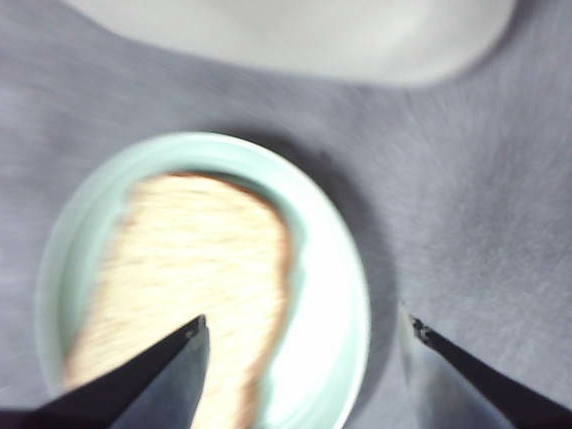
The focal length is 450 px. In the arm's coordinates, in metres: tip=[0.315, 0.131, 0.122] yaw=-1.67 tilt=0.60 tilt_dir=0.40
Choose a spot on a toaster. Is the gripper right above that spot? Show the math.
Toaster: pixel (309, 36)
Where the gripper would land: (364, 319)
Error right in the image ≈ -0.013 m
Error up in the image ≈ 0.119 m
Image right, in the arm's axes = (cos(yaw), sin(yaw)) = (cos(-1.67), sin(-1.67)) = (-0.099, -0.995)
Image up, in the arm's axes = (-sin(yaw), cos(yaw)) = (0.995, -0.099)
Move = error right · image right + error up · image up = -0.013 · (-0.099, -0.995) + 0.119 · (0.995, -0.099) = (0.120, 0.001) m
Goal = tip + move = (0.315, 0.131) + (0.120, 0.001) = (0.435, 0.132) m
Length of the move = √(0.120² + 0.001²) = 0.120 m
Lined up (within 0.02 m)? 0.120 ≥ 0.02, so no
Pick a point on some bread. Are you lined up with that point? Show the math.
Bread: pixel (193, 292)
Where the gripper would land: (364, 319)
Error right in the image ≈ -0.095 m
Error up in the image ≈ 0.013 m
Image right, in the arm's axes = (cos(yaw), sin(yaw)) = (cos(-1.67), sin(-1.67)) = (-0.099, -0.995)
Image up, in the arm's axes = (-sin(yaw), cos(yaw)) = (0.995, -0.099)
Move = error right · image right + error up · image up = -0.095 · (-0.099, -0.995) + 0.013 · (0.995, -0.099) = (0.022, 0.093) m
Goal = tip + move = (0.315, 0.131) + (0.022, 0.093) = (0.337, 0.224) m
Length of the move = √(0.022² + 0.093²) = 0.096 m
Lined up (within 0.02 m)? 0.096 ≥ 0.02, so no
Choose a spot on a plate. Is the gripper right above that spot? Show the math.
Plate: pixel (334, 281)
Where the gripper would land: (364, 319)
Error right in the image ≈ -0.018 m
Error up in the image ≈ 0.019 m
Image right, in the arm's axes = (cos(yaw), sin(yaw)) = (cos(-1.67), sin(-1.67)) = (-0.099, -0.995)
Image up, in the arm's axes = (-sin(yaw), cos(yaw)) = (0.995, -0.099)
Move = error right · image right + error up · image up = -0.018 · (-0.099, -0.995) + 0.019 · (0.995, -0.099) = (0.021, 0.016) m
Goal = tip + move = (0.315, 0.131) + (0.021, 0.016) = (0.336, 0.147) m
Length of the move = √(0.021² + 0.016²) = 0.026 m
Lined up (within 0.02 m)? 0.026 ≥ 0.02, so no
